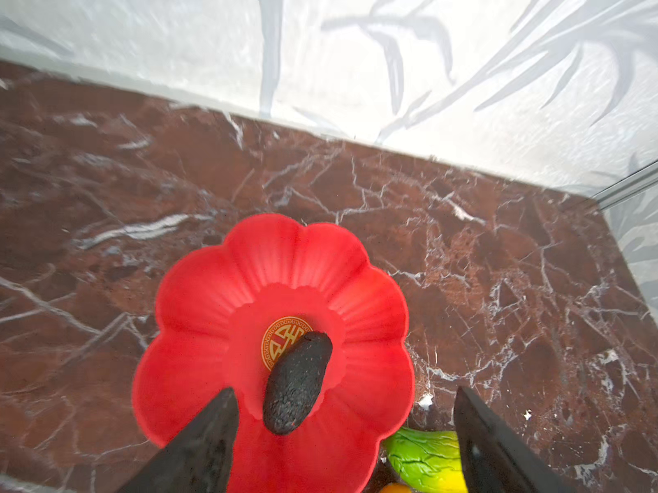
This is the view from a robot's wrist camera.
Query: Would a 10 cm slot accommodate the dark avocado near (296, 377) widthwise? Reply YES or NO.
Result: YES
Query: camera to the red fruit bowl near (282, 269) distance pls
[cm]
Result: ~32.5 cm
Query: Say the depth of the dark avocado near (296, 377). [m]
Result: ~0.249 m
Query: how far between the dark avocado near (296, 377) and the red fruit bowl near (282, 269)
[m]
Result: ~0.117 m
